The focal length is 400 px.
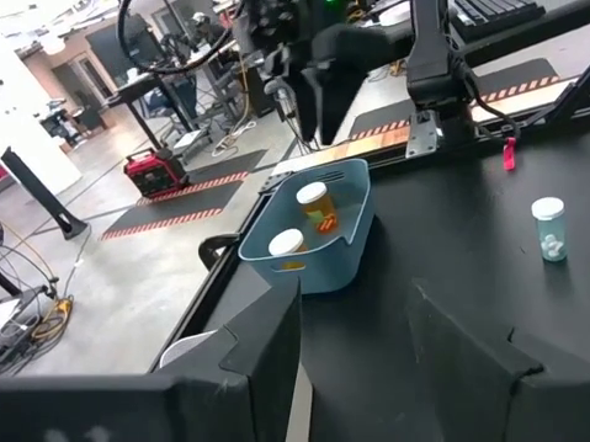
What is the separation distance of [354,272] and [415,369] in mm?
151

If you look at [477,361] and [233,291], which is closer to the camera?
[477,361]

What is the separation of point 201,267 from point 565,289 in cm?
218.9

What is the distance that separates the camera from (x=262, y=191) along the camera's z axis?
2.599 ft

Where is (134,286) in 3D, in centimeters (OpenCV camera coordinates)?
(-100.3, 41.2, 256.8)

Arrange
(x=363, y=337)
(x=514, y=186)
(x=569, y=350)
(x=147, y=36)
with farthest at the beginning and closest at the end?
(x=147, y=36) > (x=514, y=186) > (x=363, y=337) > (x=569, y=350)

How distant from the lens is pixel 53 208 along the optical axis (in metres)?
3.781

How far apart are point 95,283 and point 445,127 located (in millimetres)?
2823

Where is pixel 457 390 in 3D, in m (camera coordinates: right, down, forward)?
(0.031, 0.033, 0.074)

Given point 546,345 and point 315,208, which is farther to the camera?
point 315,208

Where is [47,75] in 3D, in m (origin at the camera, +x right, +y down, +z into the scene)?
(-3.004, -1.770, 5.020)

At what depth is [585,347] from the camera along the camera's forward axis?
0.983 ft

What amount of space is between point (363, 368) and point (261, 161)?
119.59 inches

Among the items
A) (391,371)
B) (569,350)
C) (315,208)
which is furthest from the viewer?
(315,208)

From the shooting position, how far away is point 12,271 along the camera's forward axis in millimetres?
3549

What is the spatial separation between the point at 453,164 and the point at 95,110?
5.678 meters

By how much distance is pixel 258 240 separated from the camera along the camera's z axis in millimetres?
544

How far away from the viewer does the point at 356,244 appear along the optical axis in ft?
1.587

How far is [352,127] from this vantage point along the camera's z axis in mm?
3066

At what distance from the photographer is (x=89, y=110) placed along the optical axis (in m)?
5.317

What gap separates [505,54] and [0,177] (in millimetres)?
5548

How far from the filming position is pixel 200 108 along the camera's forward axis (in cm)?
448.6
